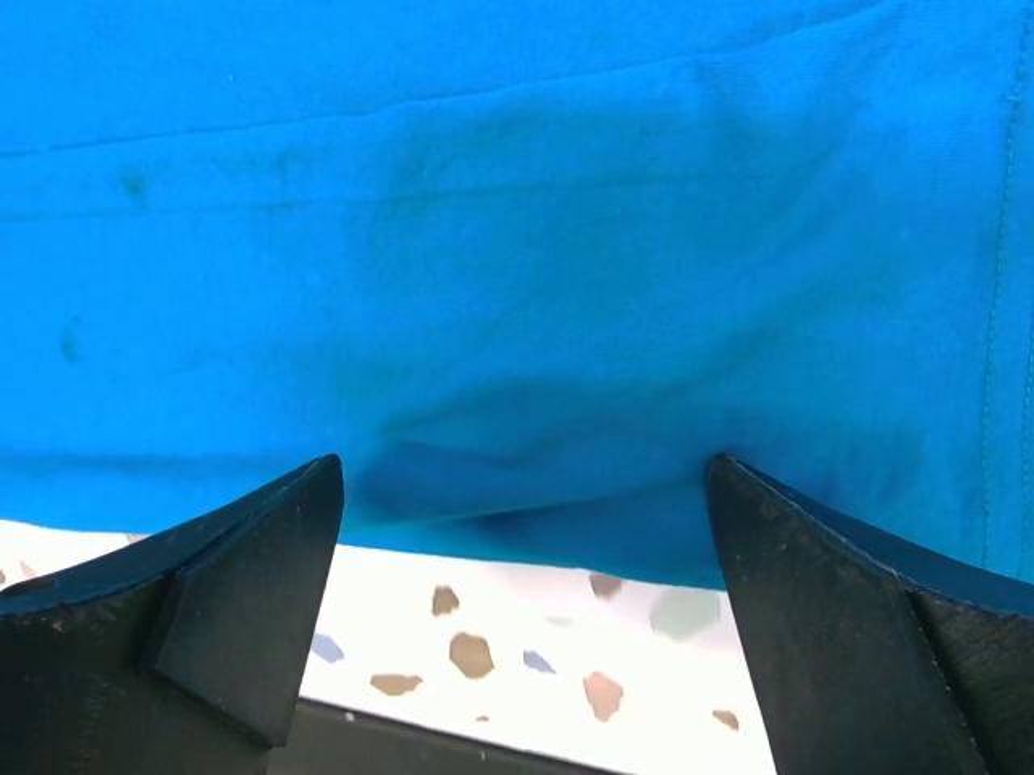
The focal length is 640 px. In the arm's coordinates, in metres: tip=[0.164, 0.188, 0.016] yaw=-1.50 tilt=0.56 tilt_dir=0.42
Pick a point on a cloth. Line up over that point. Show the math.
Cloth: pixel (529, 257)
Where the gripper would land: (528, 464)
Error right in the image ≈ 0.000 m
Error up in the image ≈ 0.049 m
Image right, in the arm's axes = (cos(yaw), sin(yaw)) = (cos(-1.50), sin(-1.50)) = (0.071, -0.997)
Image up, in the arm's axes = (-sin(yaw), cos(yaw)) = (0.997, 0.071)
Move = error right · image right + error up · image up = 0.000 · (0.071, -0.997) + 0.049 · (0.997, 0.071) = (0.049, 0.003) m
Target = tip + move = (0.164, 0.188) + (0.049, 0.003) = (0.213, 0.191) m
Length of the move = √(0.049² + 0.003²) = 0.049 m
Lined up already (within 0.02 m)? 0.049 ≥ 0.02, so no
